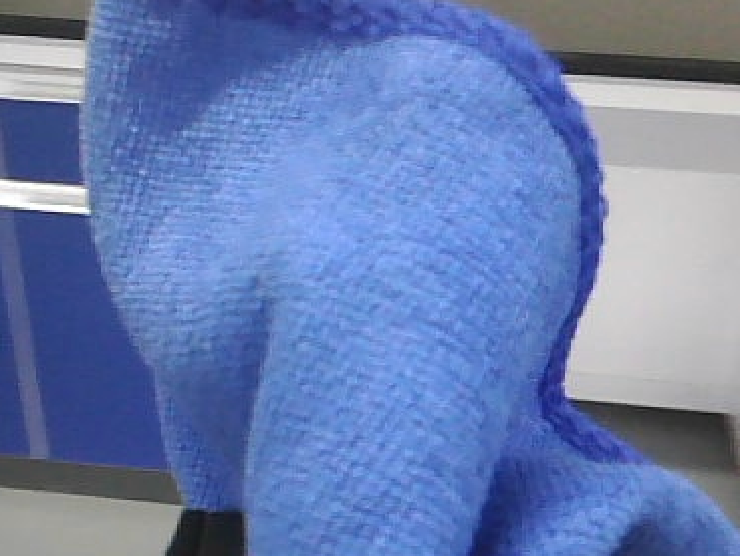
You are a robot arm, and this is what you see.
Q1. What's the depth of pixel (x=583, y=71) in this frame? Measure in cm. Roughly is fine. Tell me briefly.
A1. Estimated at 104cm.

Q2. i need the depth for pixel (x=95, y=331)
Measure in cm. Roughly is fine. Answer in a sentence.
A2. It's about 132cm away.

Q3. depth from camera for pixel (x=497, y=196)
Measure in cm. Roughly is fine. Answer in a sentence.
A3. It's about 10cm away.

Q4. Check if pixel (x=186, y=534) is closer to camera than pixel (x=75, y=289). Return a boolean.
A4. true

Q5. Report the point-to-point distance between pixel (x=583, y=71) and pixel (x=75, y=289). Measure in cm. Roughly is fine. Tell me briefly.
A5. 68cm or so.

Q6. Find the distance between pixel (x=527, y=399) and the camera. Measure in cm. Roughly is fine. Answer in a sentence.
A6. Pixel (x=527, y=399) sits about 10cm away.

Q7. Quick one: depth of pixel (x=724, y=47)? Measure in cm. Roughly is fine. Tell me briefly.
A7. Approximately 108cm.

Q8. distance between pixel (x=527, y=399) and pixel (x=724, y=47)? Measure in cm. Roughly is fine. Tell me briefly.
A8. roughly 107cm

